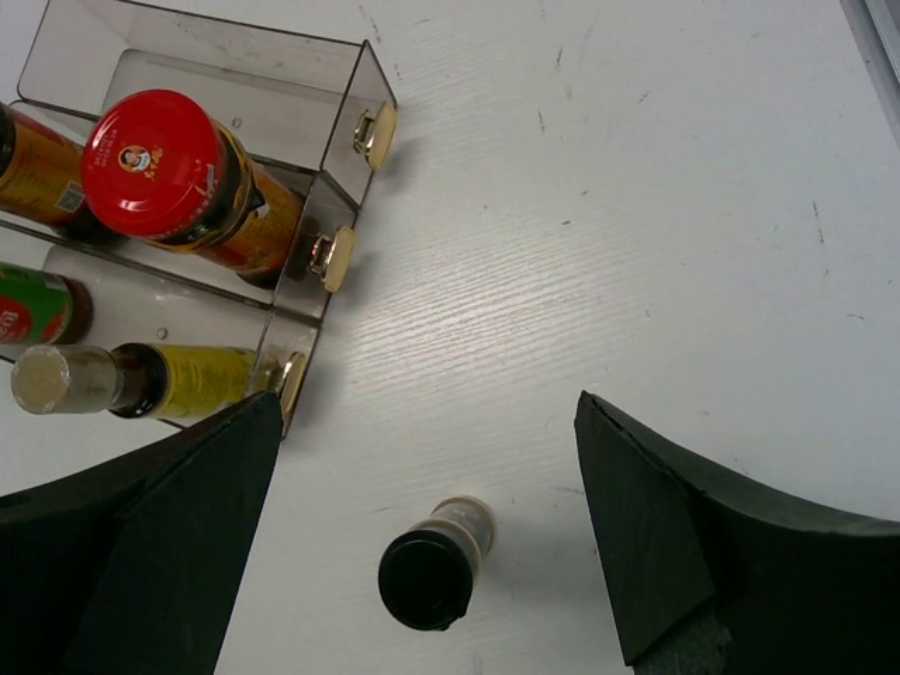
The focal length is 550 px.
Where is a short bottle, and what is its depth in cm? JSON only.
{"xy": [132, 380], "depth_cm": 24.4}
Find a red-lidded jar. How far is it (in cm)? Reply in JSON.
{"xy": [170, 179], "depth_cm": 22.9}
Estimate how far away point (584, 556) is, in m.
0.318
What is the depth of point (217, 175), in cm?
23.5
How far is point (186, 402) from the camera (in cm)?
27.5
